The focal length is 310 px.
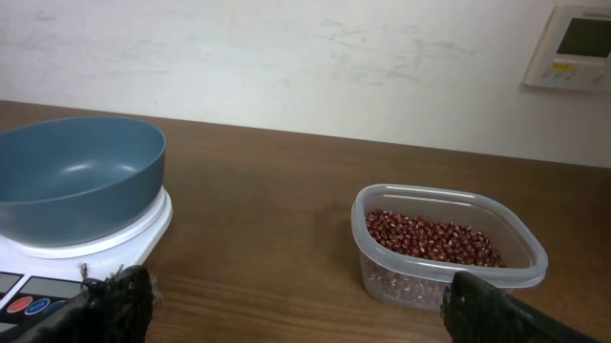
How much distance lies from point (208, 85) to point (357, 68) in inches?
11.20

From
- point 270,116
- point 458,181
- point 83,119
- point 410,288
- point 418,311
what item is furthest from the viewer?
point 270,116

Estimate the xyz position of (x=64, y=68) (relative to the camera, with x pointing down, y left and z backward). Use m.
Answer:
(-0.204, 0.473, -0.608)

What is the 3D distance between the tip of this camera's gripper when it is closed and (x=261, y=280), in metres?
0.224

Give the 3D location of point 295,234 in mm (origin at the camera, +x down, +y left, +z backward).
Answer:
(75, 9, -365)

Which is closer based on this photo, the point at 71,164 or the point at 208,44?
the point at 71,164

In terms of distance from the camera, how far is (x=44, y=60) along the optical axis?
604 mm

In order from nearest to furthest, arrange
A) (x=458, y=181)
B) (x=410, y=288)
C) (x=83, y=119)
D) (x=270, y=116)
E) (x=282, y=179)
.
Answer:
(x=410, y=288)
(x=83, y=119)
(x=282, y=179)
(x=458, y=181)
(x=270, y=116)

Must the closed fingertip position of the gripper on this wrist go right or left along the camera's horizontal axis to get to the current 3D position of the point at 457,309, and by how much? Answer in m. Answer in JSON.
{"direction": "right", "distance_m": 0.046}

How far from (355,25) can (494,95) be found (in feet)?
0.927

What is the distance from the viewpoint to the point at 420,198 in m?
0.331

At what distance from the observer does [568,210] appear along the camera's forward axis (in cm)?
46.1

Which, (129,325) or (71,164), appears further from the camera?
(71,164)

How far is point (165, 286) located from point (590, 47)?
697 mm

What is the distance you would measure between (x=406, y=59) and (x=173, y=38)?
0.421 meters

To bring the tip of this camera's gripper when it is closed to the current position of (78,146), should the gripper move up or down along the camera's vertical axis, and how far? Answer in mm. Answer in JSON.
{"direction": "up", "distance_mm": 63}

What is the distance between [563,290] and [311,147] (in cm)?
39.9

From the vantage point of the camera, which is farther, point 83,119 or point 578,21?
point 578,21

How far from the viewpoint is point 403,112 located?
1.936 feet

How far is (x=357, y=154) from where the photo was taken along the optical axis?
564 mm

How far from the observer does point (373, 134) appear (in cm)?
61.7

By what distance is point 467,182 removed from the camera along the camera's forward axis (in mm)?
508

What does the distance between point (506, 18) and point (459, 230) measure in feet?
1.287

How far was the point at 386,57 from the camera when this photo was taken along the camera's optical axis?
0.545 metres

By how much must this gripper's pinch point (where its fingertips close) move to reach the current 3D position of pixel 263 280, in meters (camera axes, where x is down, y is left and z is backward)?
(0.073, 0.039, -0.208)

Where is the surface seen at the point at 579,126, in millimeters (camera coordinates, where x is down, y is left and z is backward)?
(-83, -514, -570)

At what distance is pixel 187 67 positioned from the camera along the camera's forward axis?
23.03 inches
